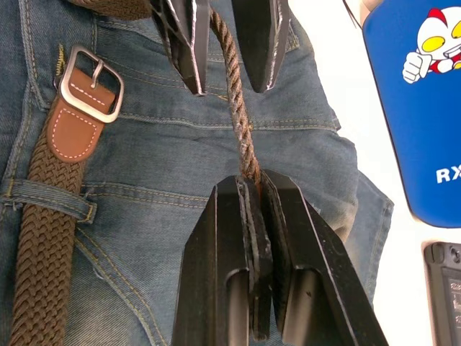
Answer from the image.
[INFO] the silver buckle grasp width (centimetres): 4
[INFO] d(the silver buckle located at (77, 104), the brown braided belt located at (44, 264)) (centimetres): 10
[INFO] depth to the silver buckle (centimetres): 17
